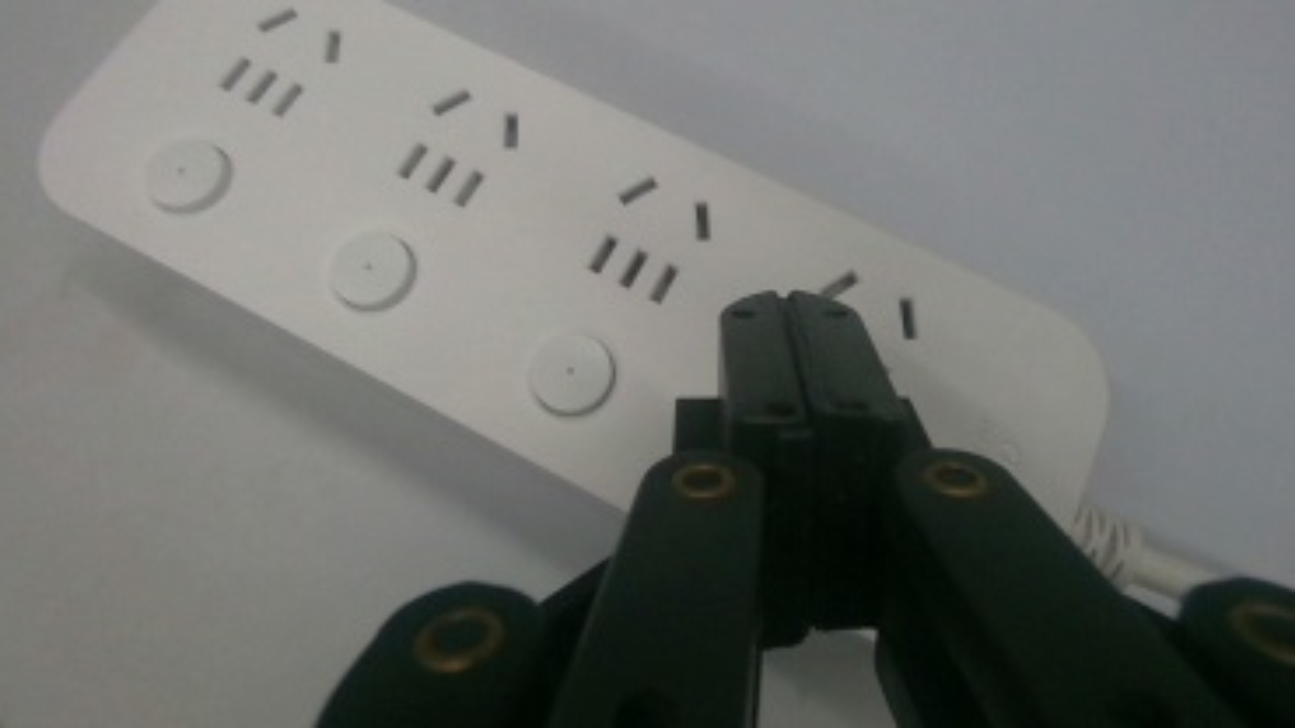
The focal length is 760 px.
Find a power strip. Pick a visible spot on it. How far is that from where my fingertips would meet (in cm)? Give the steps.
Where the fingertips would meet: pixel (762, 352), depth ≈ 11.2 cm
Power strip: pixel (491, 222), depth ≈ 14.3 cm
Forward = object depth - fingertip depth = 14.3 - 11.2 = 3.1 cm
Right of the fingertips ≈ -4.8 cm
Down from the fingertips ≈ -2.3 cm
Straight-line distance = √(forward² + right² + down²) = √(3.1² + (-4.8)² + (-2.3)²) = 6.2 cm
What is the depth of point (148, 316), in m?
0.167
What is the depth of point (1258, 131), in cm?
19.1
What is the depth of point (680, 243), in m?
0.142
